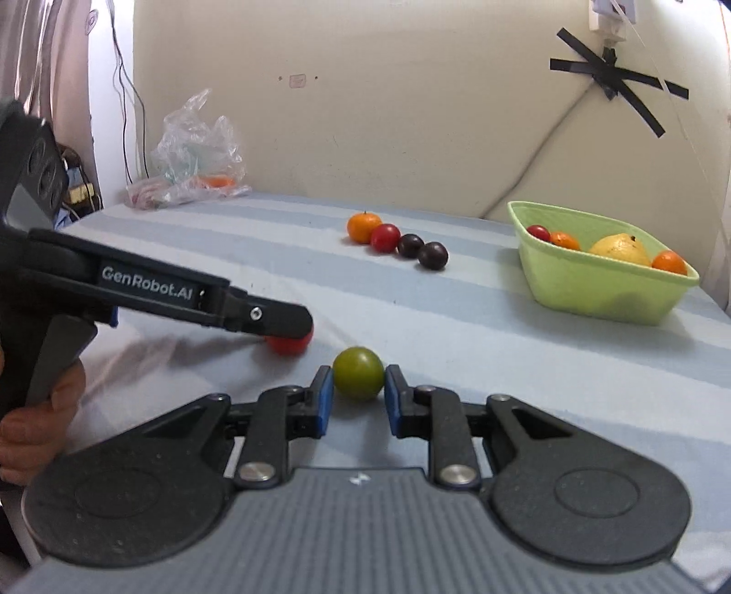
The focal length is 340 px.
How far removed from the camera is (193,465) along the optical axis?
0.054 meters

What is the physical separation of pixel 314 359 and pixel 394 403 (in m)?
0.100

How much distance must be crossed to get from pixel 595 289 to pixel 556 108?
1.054 feet

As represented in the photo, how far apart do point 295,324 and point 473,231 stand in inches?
12.37

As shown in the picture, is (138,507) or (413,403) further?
(413,403)

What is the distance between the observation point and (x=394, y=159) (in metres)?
0.514

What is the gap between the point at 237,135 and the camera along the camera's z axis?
1.981 feet

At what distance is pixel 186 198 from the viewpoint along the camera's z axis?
55.4 centimetres

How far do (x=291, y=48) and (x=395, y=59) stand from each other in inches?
7.84

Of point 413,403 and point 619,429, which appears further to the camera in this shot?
point 619,429

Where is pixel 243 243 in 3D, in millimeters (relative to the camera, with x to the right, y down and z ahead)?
(-131, -59, 367)

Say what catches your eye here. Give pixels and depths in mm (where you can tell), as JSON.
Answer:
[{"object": "clear plastic bag", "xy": [197, 156]}, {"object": "green tomato", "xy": [357, 373], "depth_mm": 138}, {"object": "yellow fruit", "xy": [619, 249], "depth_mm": 207}]

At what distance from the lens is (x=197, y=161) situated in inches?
23.51

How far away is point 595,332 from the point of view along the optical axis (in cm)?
20.8

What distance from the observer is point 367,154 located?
0.529 meters

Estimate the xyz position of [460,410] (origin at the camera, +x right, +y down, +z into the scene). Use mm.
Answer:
(27, 30, 84)

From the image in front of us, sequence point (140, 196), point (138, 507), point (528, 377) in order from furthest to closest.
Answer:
point (140, 196), point (528, 377), point (138, 507)

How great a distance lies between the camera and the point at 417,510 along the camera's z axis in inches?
1.88
